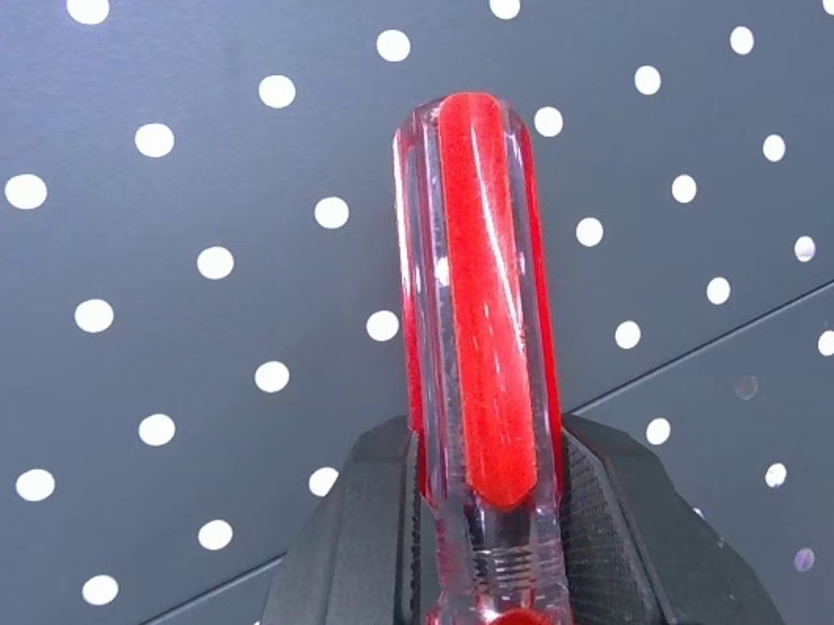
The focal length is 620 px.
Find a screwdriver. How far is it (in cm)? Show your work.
Pixel: (482, 383)
Opposite edges: (412, 428), (560, 417)
Size in pixels = √((560 - 412)² + (428 - 417)²) = 148 px
Real size ≈ 2.2 cm
Distance = focal length · real size / size in pixels = 620 · 2.2 / 148 = 9.2 cm
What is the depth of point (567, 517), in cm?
8.8
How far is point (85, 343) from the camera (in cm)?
11.9
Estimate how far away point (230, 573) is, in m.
0.13
